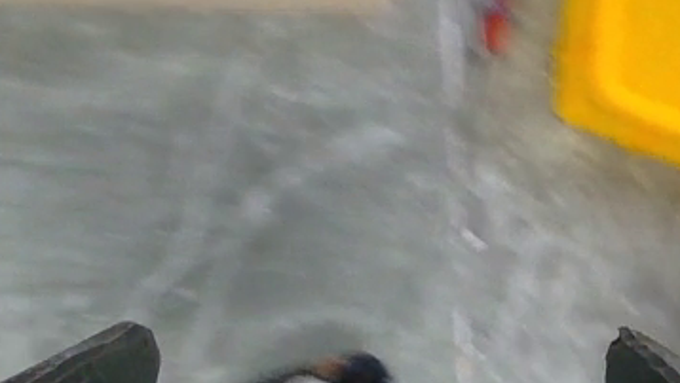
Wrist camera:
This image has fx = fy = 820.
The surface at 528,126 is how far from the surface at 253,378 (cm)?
22.0
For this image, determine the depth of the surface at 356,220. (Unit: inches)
16.5
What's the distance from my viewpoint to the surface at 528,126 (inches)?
18.9
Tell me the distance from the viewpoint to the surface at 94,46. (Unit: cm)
39.3
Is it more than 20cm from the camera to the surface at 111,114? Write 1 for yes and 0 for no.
1
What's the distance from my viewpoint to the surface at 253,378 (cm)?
37.9
